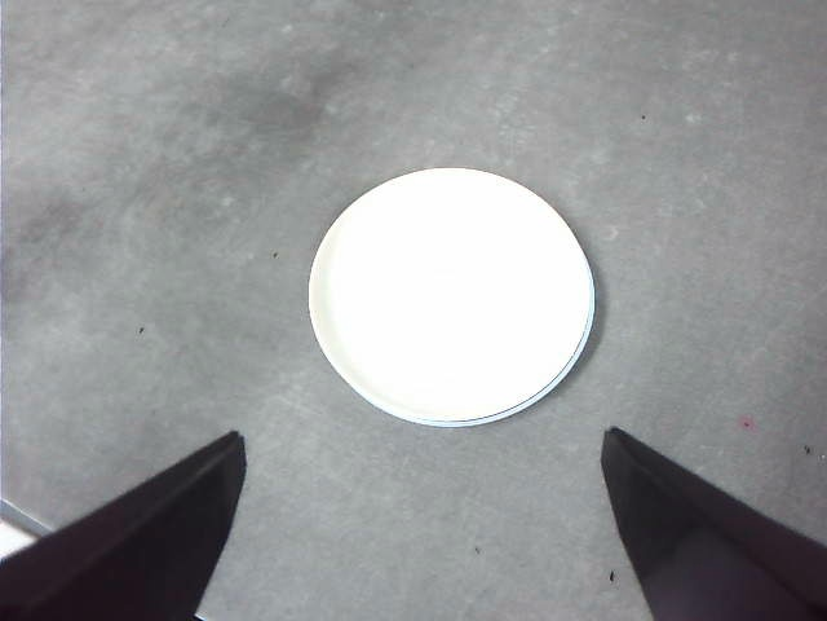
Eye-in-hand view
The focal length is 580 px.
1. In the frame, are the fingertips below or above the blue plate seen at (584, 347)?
In the frame, the fingertips are below the blue plate seen at (584, 347).
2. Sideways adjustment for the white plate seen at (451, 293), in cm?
The lateral move that lines the hand up with the white plate seen at (451, 293) is 2.1 centimeters to the right.
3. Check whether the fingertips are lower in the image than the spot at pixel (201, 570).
No.
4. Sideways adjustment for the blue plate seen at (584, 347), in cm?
The lateral move that lines the hand up with the blue plate seen at (584, 347) is 11.6 centimeters to the right.
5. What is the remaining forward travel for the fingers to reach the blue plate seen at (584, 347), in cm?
The gripper's remaining advance to be level with the blue plate seen at (584, 347) is 27.8 centimeters.
